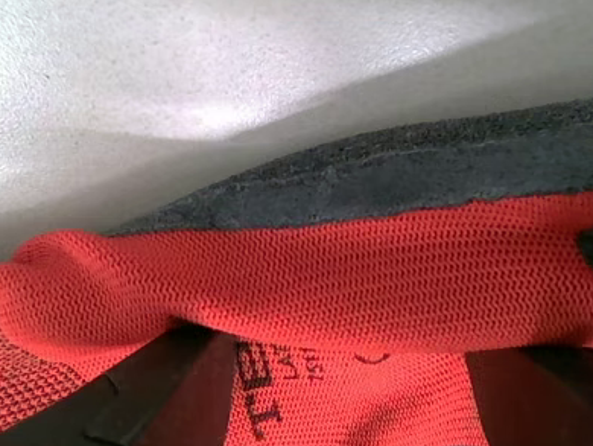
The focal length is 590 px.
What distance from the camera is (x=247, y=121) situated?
0.282ft

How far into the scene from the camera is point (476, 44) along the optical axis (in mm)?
79

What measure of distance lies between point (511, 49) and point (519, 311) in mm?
36

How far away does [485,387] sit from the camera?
0.095 meters

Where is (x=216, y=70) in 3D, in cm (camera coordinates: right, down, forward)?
(-1.1, -2.1, 8.2)

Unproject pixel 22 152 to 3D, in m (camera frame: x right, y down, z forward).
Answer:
(-0.043, -0.011, 0.091)

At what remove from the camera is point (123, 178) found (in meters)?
0.093

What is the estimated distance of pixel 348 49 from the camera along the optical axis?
79 mm

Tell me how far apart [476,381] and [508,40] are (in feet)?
0.181

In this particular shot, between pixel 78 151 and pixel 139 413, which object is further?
pixel 78 151

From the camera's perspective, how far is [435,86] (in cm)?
8.2

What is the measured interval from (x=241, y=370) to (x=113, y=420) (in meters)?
0.045

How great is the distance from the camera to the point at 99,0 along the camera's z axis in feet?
0.251

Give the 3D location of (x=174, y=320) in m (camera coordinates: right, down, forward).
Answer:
(-0.018, 0.015, 0.088)

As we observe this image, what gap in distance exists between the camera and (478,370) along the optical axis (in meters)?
0.098

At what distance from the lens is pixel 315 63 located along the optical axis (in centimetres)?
8.0

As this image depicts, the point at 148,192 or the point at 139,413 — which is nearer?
the point at 139,413
